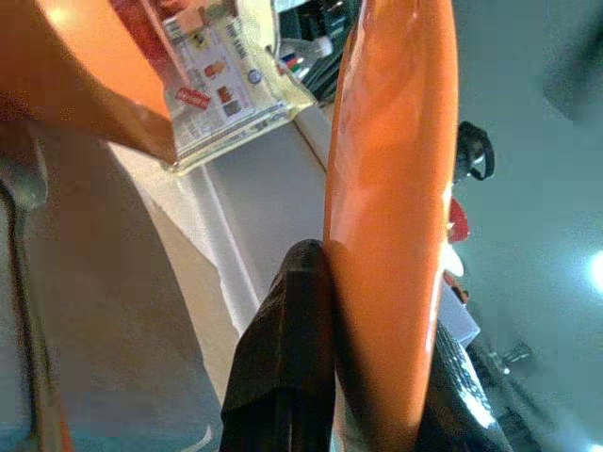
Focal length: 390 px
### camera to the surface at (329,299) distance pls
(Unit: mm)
Maybe 71 millimeters.

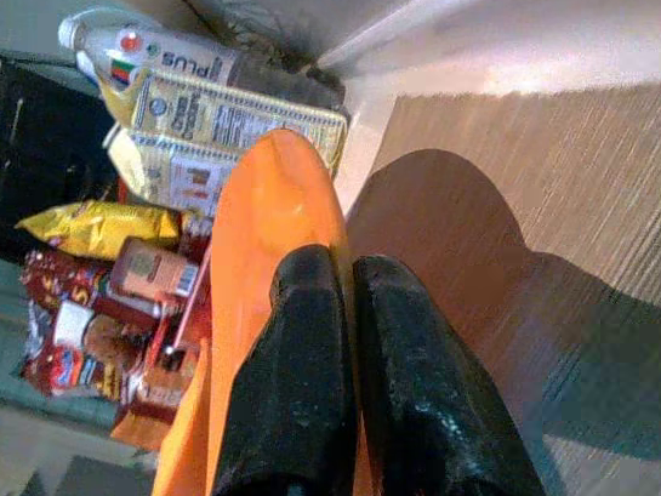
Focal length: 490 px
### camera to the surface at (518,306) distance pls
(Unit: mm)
Maybe 117 millimeters.

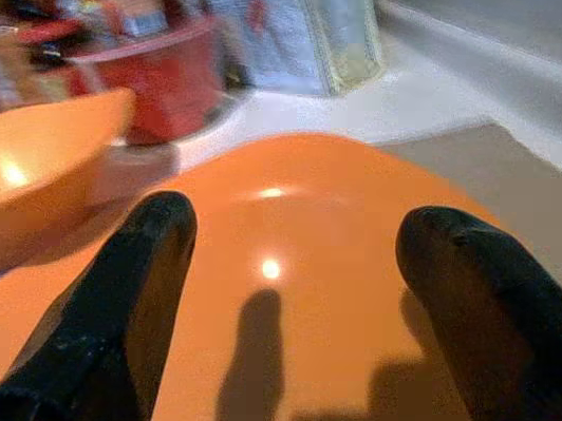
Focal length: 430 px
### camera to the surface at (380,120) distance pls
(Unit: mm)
Maybe 301 millimeters.

